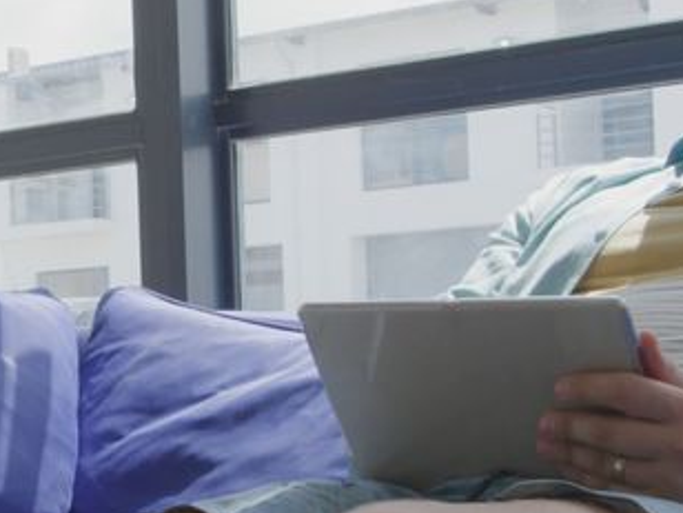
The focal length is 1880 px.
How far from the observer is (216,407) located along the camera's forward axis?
78.5 inches

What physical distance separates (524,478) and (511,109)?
1.44 metres

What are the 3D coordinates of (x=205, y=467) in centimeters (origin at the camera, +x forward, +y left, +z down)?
(194, 14, 22)

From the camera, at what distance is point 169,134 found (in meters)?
2.92

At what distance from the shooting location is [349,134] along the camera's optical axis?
2858 millimetres

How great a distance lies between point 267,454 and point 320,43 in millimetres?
1103

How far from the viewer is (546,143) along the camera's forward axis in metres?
2.68

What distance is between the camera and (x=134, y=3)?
297 centimetres

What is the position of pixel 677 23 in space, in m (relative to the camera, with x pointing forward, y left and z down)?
(2.55, -0.42, -0.30)

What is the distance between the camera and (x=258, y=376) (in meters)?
2.04

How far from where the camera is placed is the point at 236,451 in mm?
1934

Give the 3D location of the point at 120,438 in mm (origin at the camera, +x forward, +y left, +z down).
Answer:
(2059, 241, 200)

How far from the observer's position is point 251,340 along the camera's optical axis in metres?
2.10

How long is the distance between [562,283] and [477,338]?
44 cm

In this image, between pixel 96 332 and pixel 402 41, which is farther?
pixel 402 41

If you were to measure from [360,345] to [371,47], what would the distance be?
5.22ft

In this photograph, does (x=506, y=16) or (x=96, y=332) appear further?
(x=506, y=16)

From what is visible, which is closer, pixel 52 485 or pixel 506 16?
pixel 52 485

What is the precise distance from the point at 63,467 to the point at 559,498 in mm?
970

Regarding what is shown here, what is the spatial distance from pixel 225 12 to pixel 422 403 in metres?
1.78

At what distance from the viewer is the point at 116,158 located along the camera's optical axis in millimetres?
3034
